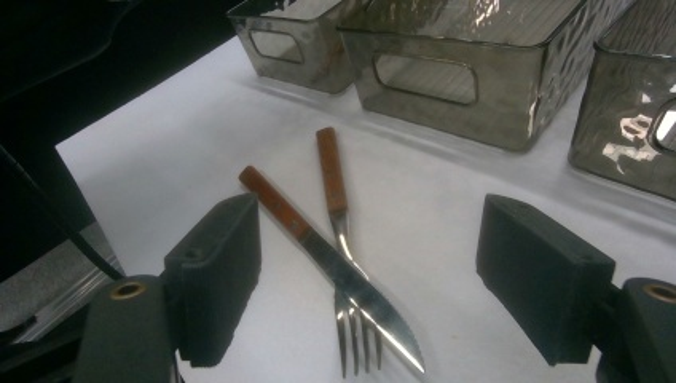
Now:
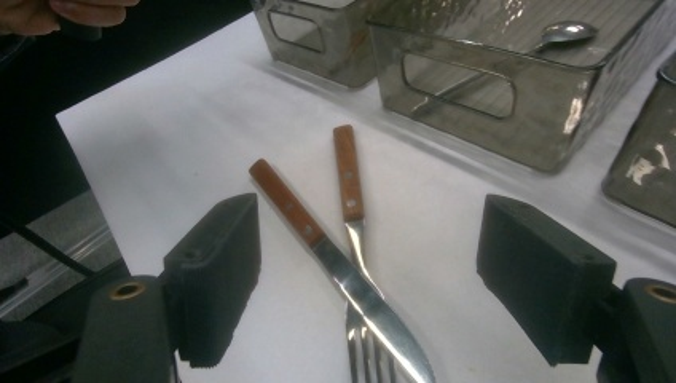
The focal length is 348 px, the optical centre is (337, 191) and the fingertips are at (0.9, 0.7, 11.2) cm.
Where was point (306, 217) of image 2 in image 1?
[293, 214]
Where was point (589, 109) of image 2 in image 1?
[545, 88]
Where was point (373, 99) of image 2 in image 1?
[353, 102]
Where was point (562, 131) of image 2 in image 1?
[524, 111]
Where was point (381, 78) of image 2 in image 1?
[358, 81]
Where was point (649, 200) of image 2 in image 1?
[612, 166]
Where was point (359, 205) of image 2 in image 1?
[342, 198]
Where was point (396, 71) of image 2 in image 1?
[370, 72]
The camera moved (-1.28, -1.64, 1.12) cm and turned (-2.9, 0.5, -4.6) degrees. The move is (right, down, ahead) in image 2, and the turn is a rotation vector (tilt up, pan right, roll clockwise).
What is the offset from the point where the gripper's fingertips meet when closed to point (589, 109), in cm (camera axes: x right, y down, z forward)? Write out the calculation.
In image 1: (545, 88)
Lens distortion: small
Corrected for the turn = (545, 88) rotated by (2.9, -0.5, 4.6) degrees = (552, 86)
Parallax in x = 552 − 589 = -37 px
Pixels from centre = 552 − 337 = 215 px
Depth = (focal length × move right − pixels from centre × move ahead) ÷ parallax = (348 × (-1.28) − 215 × 1.12) ÷ (-37) = (-445.44 − 240.8) ÷ (-37) = -686.24 ÷ (-37) = 18.5 cm
Right of the camera = (x − centre x) × depth ÷ focal length = (589 − 337) × 18.5 ÷ 348 = 13.4 cm
Down from the camera = (y − centre y) × depth ÷ focal length = (109 − 191) × 18.5 ÷ 348 = -4.4 cm
From the fingertips = (right, down, depth) − fingertips = (13.4, -4.4, 18.5) − (0.9, 0.7, 11.2) = (12.5, -5.1, 7.3) cm
Between the fingers? no
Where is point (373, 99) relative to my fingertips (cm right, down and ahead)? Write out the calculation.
In image 1: (353, 102)
Lens distortion: small
Corrected for the turn = (353, 102) rotated by (2.9, -0.5, 4.6) degrees = (358, 85)
Parallax in x = 358 − 373 = -15 px
Pixels from centre = 358 − 337 = 21 px
Depth = (focal length × move right − pixels from centre × move ahead) ÷ parallax = (348 × (-1.28) − 21 × 1.12) ÷ (-15) = (-445.44 − 23.52) ÷ (-15) = -468.96 ÷ (-15) = 31.3 cm
Right of the camera = (x − centre x) × depth ÷ focal length = (373 − 337) × 31.3 ÷ 348 = 3.2 cm
Down from the camera = (y − centre y) × depth ÷ focal length = (99 − 191) × 31.3 ÷ 348 = -8.3 cm
From the fingertips = (right, down, depth) − fingertips = (3.2, -8.3, 31.3) − (0.9, 0.7, 11.2) = (2.3, -9.0, 20.1) cm
Between the fingers? no
